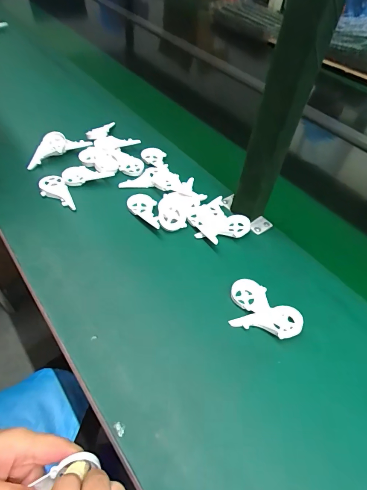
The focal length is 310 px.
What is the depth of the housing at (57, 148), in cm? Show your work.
Endpoints: (27, 168), (91, 141)
Real size ~ 14.1 cm
Size in pixels = sqrt((91 - 27)**2 + (168 - 141)**2) = 69 px
Distance from the camera = focal length * real size / size in pixels = 310 * 14.1 / 69 = 63.3 cm
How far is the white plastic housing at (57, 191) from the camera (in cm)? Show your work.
Endpoints: (38, 185), (73, 202)
Real size ~ 7.0 cm
Size in pixels = sqrt((73 - 38)**2 + (202 - 185)**2) = 39 px
Distance from the camera = focal length * real size / size in pixels = 310 * 7.0 / 39 = 55.6 cm
